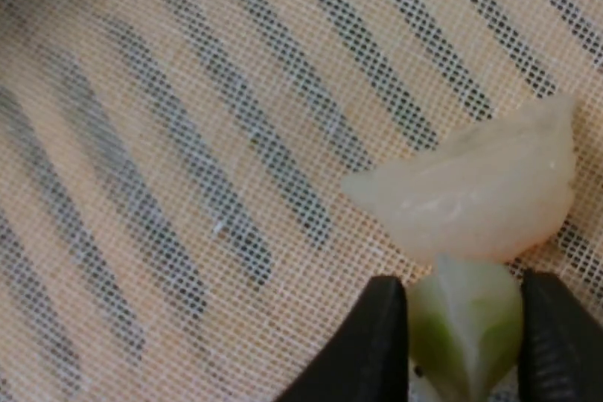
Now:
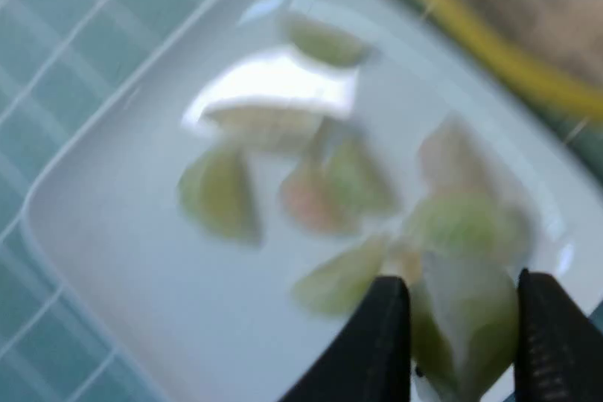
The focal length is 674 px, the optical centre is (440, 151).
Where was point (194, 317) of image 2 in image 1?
out of view
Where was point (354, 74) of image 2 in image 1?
out of view
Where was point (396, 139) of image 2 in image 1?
out of view
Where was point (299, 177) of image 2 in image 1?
out of view
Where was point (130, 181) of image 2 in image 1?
out of view
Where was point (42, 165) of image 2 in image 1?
out of view
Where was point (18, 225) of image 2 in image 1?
out of view
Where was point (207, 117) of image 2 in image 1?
out of view
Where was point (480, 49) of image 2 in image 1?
out of view
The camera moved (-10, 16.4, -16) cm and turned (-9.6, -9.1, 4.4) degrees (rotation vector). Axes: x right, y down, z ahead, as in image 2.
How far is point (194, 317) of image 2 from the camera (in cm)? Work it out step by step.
Same point in image 1: out of view, so can't triangulate
Depth ≈ 34.2 cm
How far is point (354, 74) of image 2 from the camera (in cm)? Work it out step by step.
Same point in image 1: out of view, so can't triangulate
Depth ≈ 33.1 cm
